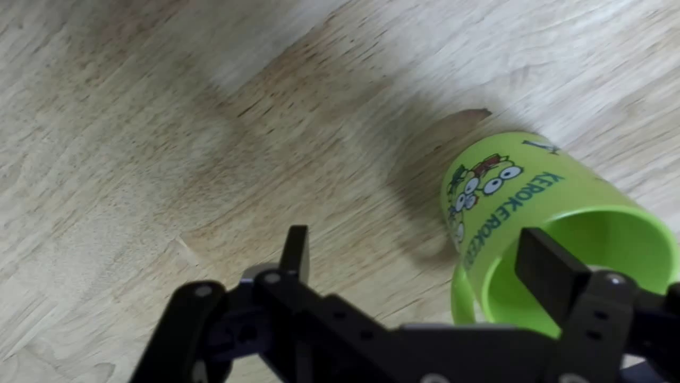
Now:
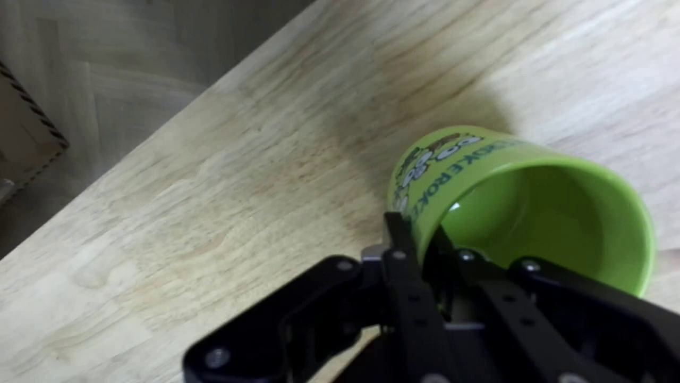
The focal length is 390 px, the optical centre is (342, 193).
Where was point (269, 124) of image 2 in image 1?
[29, 18]
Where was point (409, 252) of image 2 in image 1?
on the gripper
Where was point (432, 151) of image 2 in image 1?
moved
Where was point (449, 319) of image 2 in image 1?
on the gripper
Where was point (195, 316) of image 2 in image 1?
[16, 269]
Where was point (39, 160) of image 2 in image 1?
out of view
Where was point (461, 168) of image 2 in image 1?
moved
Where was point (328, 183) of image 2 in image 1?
[120, 85]
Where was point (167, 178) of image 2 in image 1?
out of view
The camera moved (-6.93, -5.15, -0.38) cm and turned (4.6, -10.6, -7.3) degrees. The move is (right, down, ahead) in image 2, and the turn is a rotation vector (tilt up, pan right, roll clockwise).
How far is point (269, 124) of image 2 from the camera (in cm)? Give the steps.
In image 1: (29, 18)
Lens distortion: small
Without the rotation = (29, 18) rotated by (-4.6, 10.6, 7.3) degrees = (159, 43)
Parallax in x = 159 - 269 = -110 px
Pixels from centre = 159 - 342 = -183 px
Depth = (focal length * move right - pixels from centre * move ahead) / parallax = (390 * (-6.93) - (-183) * (-0.38)) / (-110) = (-2702.7 - 69.54) / (-110) = -2772.24 / (-110) = 25.2 cm
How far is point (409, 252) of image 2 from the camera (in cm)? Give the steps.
In image 1: it moves with the camera, so can't triangulate
Depth by eye ~ 13.2 cm
